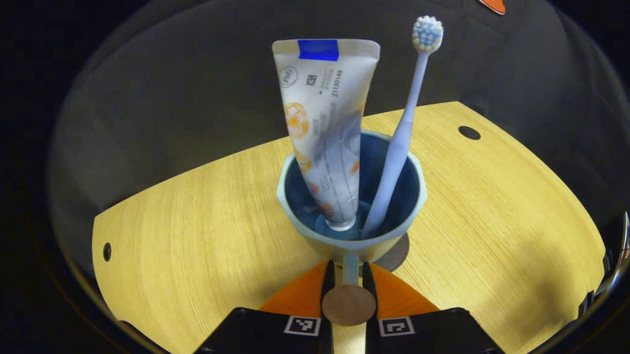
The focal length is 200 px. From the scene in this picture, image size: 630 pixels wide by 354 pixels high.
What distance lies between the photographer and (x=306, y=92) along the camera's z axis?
0.233ft

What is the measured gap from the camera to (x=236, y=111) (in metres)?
0.269

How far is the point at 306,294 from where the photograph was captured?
85mm

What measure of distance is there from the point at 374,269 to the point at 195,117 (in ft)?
1.006

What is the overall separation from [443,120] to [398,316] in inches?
15.73

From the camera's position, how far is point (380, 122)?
32.9 centimetres

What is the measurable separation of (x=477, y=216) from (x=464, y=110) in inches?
13.73

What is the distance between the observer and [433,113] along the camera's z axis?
34.5cm

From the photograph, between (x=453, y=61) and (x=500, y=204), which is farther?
(x=453, y=61)

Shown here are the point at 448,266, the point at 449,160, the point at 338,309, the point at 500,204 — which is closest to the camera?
the point at 338,309

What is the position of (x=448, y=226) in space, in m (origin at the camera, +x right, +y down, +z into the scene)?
(0.141, 0.062, 0.175)

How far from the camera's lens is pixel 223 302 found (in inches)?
5.86

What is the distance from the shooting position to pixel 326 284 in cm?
9.6

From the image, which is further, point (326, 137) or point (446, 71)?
point (446, 71)

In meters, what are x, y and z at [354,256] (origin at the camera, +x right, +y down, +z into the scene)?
(0.020, 0.049, 0.100)

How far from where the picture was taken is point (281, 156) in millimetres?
296

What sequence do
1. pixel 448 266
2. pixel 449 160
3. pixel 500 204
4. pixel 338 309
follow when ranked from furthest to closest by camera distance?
pixel 449 160, pixel 500 204, pixel 448 266, pixel 338 309

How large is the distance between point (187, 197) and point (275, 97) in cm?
21.5

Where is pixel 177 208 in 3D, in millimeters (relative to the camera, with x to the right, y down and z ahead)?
(-206, 51, 244)

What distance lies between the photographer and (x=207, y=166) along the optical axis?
301 millimetres

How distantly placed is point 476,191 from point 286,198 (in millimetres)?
244

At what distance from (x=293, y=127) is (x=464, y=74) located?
18.83 inches

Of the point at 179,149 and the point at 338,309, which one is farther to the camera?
the point at 179,149
